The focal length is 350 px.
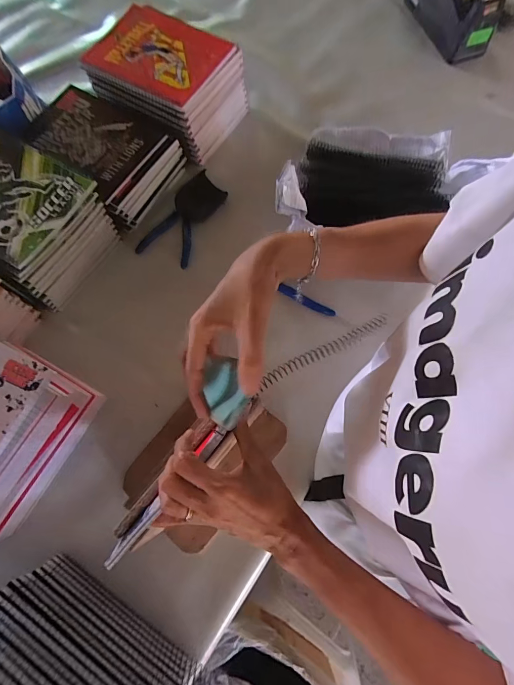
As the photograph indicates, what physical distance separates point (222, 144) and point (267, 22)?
11.83 inches

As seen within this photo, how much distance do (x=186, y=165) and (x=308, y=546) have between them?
1.906 feet

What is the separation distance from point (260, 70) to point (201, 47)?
0.495 feet

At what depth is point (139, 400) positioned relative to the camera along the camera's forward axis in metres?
0.495

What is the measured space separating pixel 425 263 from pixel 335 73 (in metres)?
0.514

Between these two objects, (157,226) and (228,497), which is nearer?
(228,497)

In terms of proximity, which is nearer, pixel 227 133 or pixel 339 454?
pixel 339 454

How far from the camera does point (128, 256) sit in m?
0.553

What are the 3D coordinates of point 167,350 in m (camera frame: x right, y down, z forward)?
(-0.130, 0.012, 0.513)

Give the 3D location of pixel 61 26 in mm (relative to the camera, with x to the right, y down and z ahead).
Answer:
(-386, -626, 699)

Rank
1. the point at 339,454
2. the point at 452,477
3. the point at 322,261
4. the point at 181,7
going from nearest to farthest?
1. the point at 452,477
2. the point at 322,261
3. the point at 339,454
4. the point at 181,7

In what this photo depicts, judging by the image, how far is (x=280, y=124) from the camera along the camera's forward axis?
634mm

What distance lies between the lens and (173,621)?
41.2 centimetres

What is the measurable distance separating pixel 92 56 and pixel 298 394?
588mm

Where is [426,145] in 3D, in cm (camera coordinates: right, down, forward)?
(27.7, -32.2, 57.8)

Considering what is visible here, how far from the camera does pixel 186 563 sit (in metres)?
0.429

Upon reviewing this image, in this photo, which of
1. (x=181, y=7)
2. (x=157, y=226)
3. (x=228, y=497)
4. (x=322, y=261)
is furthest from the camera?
(x=181, y=7)

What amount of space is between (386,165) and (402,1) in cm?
37.9

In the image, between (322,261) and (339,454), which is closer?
(322,261)

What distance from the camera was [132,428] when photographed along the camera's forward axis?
0.485 meters

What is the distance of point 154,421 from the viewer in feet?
1.596

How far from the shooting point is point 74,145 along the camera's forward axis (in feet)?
1.700

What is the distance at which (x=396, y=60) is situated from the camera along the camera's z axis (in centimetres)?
65.0
